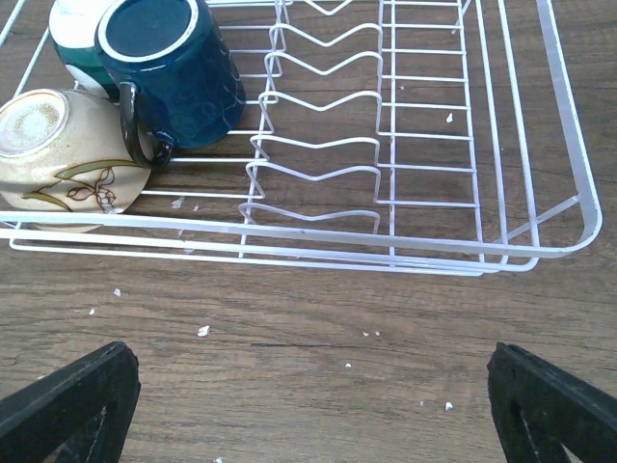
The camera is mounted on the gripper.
Q: Could you estimate how far pixel 410,407 is from the camera, in cm?
A: Approx. 24.8 cm.
Q: What is the depth value of pixel 338,197, in cm?
A: Approx. 31.0 cm.
Q: From where this photo was taken, how far away is pixel 452,280, in cm?
A: Approx. 27.8 cm.
Q: Can you see whether pixel 250,319 or pixel 113,86 is farther from the camera?
A: Pixel 113,86.
Q: Can you tell how far pixel 607,316 is from the camera, in cm?
A: Approx. 26.1 cm.
Q: Let me know the depth of pixel 156,284. Use cm.
A: Approx. 29.1 cm.
Q: What's the 3D distance pixel 156,284 to pixel 338,197, in cm?
A: Approx. 16.0 cm.
